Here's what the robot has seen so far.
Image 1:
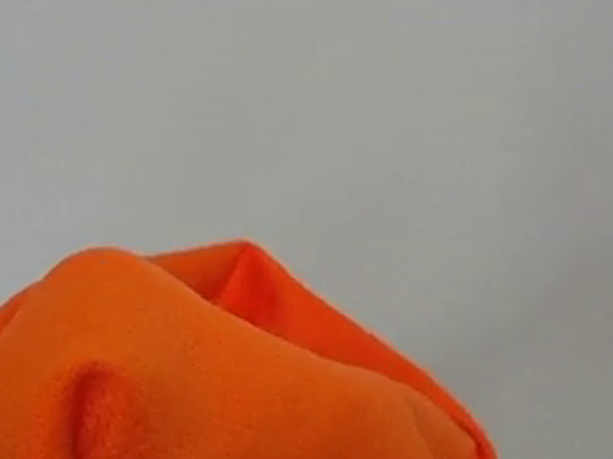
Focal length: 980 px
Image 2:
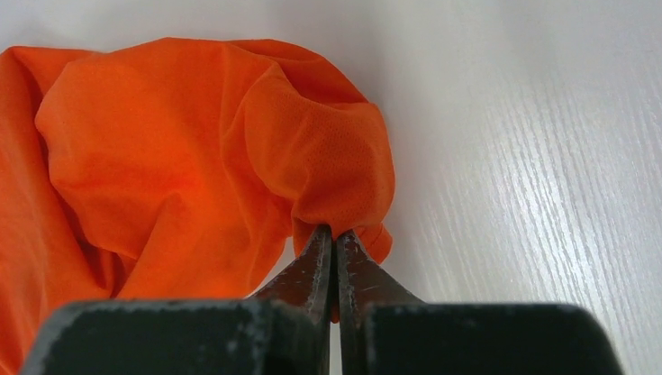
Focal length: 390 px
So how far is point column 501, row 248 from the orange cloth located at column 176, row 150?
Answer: Roughly 0.20 metres
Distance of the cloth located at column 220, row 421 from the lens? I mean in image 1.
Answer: Roughly 0.12 metres
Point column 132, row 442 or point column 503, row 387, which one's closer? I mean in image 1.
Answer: Point column 132, row 442
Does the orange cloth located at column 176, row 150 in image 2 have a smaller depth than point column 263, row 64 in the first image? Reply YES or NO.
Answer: YES
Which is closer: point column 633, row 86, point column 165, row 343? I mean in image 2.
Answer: Point column 165, row 343
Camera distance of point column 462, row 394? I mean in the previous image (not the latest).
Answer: Roughly 0.71 metres
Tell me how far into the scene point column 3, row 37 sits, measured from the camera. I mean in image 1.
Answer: Roughly 0.69 metres
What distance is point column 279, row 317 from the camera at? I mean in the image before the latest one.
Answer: Roughly 0.17 metres
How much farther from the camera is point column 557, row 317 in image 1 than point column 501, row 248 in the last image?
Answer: 0.43 metres
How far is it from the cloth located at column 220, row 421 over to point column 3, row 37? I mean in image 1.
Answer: Roughly 0.63 metres
